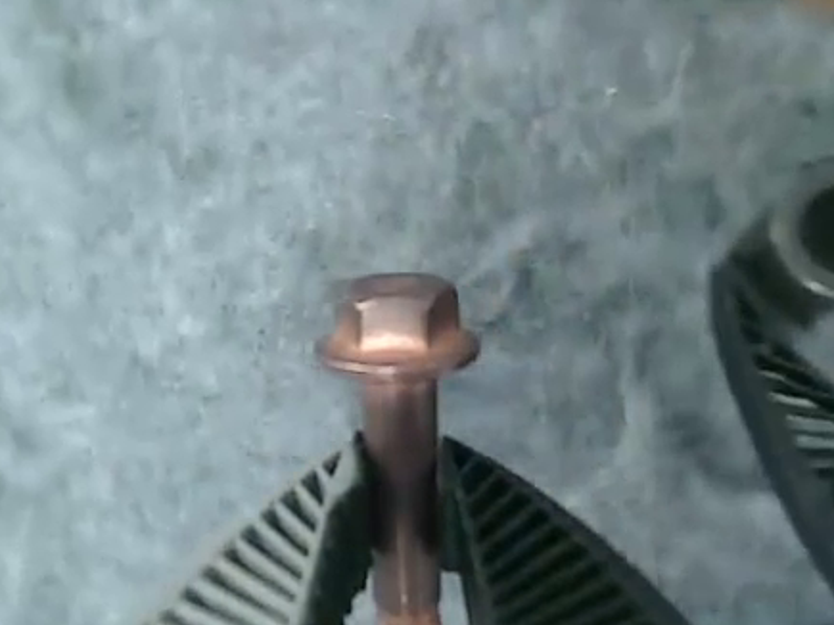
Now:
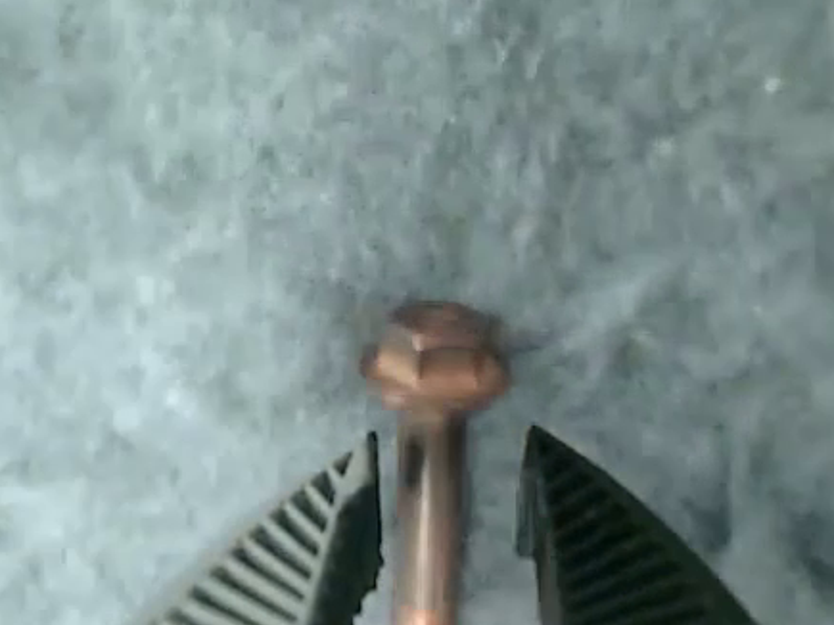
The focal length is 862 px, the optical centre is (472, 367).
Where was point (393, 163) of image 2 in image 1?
[351, 147]
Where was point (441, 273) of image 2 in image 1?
[387, 223]
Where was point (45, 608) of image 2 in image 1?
[68, 513]
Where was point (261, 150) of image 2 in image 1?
[258, 142]
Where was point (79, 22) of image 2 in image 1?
[136, 60]
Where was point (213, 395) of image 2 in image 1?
[217, 323]
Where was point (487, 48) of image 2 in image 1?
[412, 70]
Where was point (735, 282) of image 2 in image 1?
[601, 225]
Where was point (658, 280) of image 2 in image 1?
[545, 225]
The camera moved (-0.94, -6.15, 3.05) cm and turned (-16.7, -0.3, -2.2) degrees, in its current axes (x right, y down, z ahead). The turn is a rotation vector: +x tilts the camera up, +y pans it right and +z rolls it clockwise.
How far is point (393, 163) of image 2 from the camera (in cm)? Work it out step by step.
Same point in image 1: (351, 147)
Lens distortion: small
Without the rotation = (351, 147) rotated by (16.7, 0.3, 2.2) degrees = (355, -156)
Parallax in y = -156 - 163 = -319 px
Pixels from centre = -156 - 367 = -523 px
Depth = (focal length * move down - pixels from centre * move ahead) / parallax = (862 * (-6.15) - (-523) * 3.05) / (-319) = (-5301.3 - (-1595.15)) / (-319) = -3706.15 / (-319) = 11.6 cm
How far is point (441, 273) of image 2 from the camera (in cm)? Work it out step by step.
Same point in image 1: (387, 223)
Lens distortion: small
Without the rotation = (387, 223) rotated by (16.7, 0.3, 2.2) degrees = (395, -60)
Parallax in y = -60 - 273 = -333 px
Pixels from centre = -60 - 367 = -427 px
Depth = (focal length * move down - pixels from centre * move ahead) / parallax = (862 * (-6.15) - (-427) * 3.05) / (-333) = (-5301.3 - (-1302.35)) / (-333) = -3998.95 / (-333) = 12.0 cm
